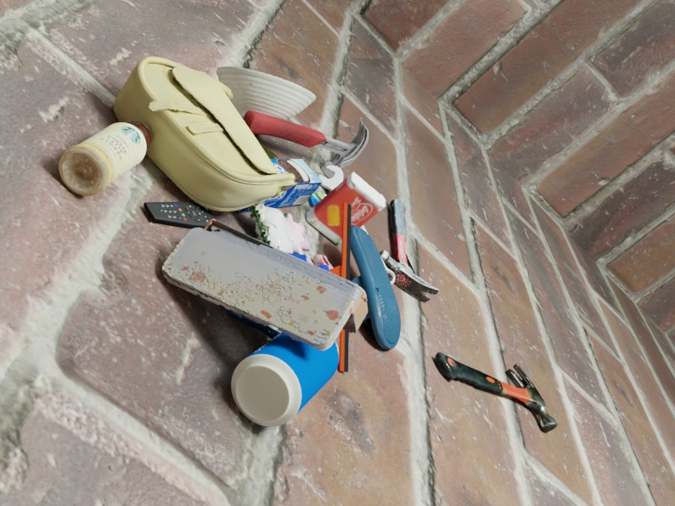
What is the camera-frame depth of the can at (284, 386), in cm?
86.0
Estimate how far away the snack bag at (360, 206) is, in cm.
128.1
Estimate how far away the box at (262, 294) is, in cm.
89.0
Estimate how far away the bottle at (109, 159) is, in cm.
90.9
